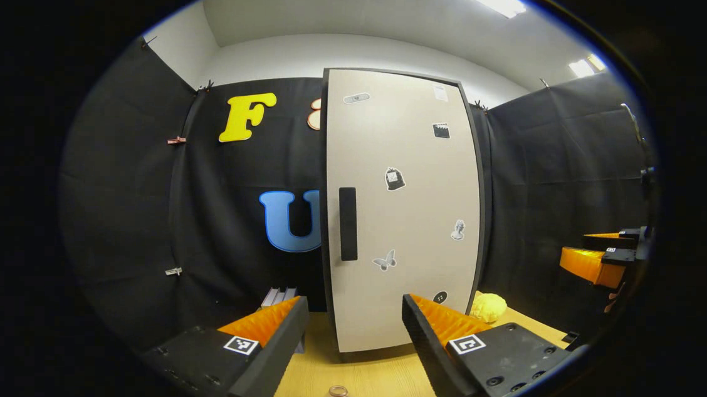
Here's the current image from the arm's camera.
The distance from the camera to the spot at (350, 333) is 32.1 centimeters.
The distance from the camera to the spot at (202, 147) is 76.0 centimeters.
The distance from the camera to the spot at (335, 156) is 34.1 centimeters.
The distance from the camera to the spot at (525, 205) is 74.1 centimeters.
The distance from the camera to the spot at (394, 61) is 103.5 centimeters.
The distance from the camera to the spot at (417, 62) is 106.4 centimeters.
